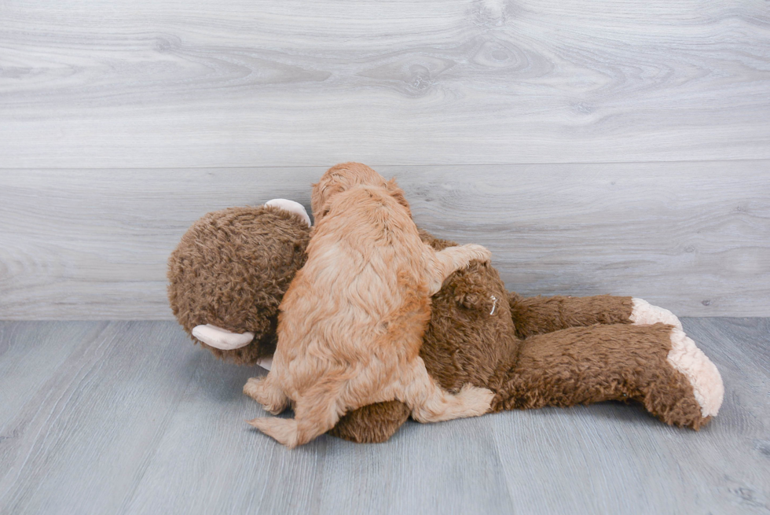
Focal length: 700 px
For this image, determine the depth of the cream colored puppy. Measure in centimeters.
69.3 centimeters

